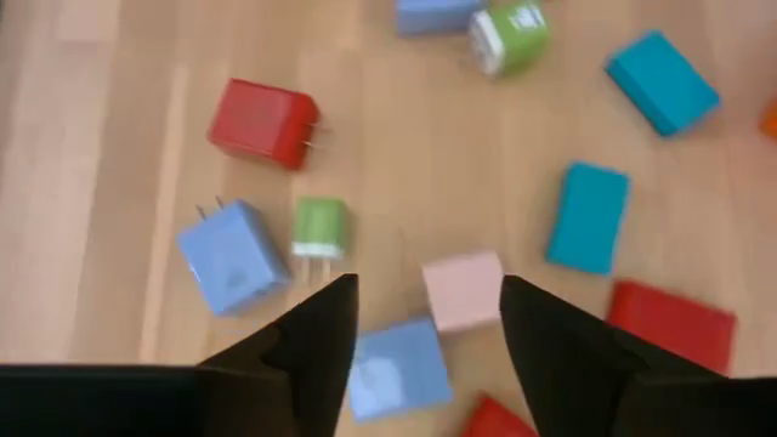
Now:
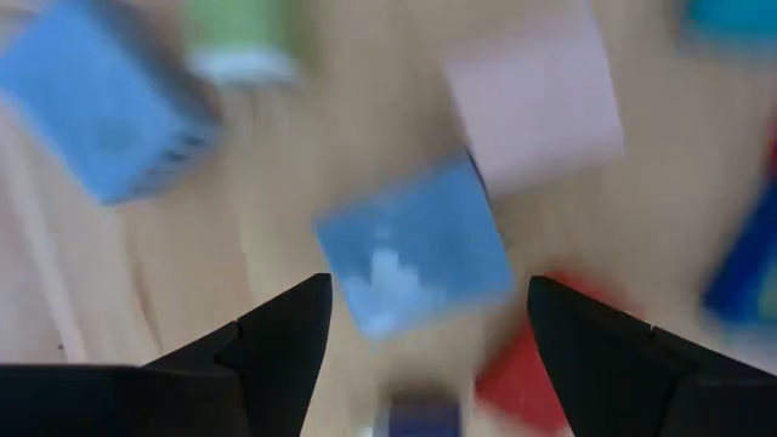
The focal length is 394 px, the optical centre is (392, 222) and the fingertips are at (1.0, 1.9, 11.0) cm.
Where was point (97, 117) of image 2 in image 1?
[229, 266]
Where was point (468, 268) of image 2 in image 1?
[423, 382]
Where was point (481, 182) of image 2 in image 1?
[435, 331]
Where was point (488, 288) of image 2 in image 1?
[435, 397]
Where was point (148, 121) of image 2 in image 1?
[257, 273]
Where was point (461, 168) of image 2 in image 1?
[424, 322]
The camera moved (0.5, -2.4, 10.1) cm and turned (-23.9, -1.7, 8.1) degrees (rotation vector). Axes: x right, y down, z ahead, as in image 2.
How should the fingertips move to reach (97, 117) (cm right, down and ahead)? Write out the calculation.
Same point in image 1: (229, 266)
Lens distortion: small
With the camera's turn undone = (229, 266) rotated by (23.9, 1.7, -8.1) degrees = (234, 121)
Shift in x = 234 − 97 = 137 px
Pixels from centre = 234 − 392 = -158 px
Depth = (focal length × move right − pixels from centre × move ahead) ÷ shift = (394 × 0.5 − (-158) × 10.1) ÷ 137 = (197 − (-1595.8)) ÷ 137 = 1792.8 ÷ 137 = 13.1 cm
Right of the camera = (x − centre x) × depth ÷ focal length = (97 − 392) × 13.1 ÷ 394 = -9.8 cm
Down from the camera = (y − centre y) × depth ÷ focal length = (117 − 222) × 13.1 ÷ 394 = -3.5 cm
Offset = (right, down, depth) − fingertips = (-9.8, -3.5, 13.1) − (1.0, 1.9, 11.0) = (-10.8, -5.4, 2.1) cm
If I closed now, would that point be between the fingertips? no
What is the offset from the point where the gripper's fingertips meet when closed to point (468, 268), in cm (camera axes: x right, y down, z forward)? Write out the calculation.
Same point in image 1: (423, 382)
Lens distortion: small
With the camera's turn undone = (423, 382) rotated by (23.9, 1.7, -8.1) degrees = (442, 204)
Shift in y = 204 − 268 = -64 px
Pixels from centre = 204 − 222 = -18 px
Depth = (focal length × move down − pixels from centre × move ahead) ÷ shift = (394 × (-2.4) − (-18) × 10.1) ÷ (-64) = (-945.6 − (-181.8)) ÷ (-64) = -763.8 ÷ (-64) = 11.9 cm
Right of the camera = (x − centre x) × depth ÷ focal length = (468 − 392) × 11.9 ÷ 394 = 2.3 cm
Down from the camera = (y − centre y) × depth ÷ focal length = (268 − 222) × 11.9 ÷ 394 = 1.4 cm
Offset = (right, down, depth) − fingertips = (2.3, 1.4, 11.9) − (1.0, 1.9, 11.0) = (1.3, -0.5, 0.9) cm
If I closed now, would that point be between the fingertips? maybe
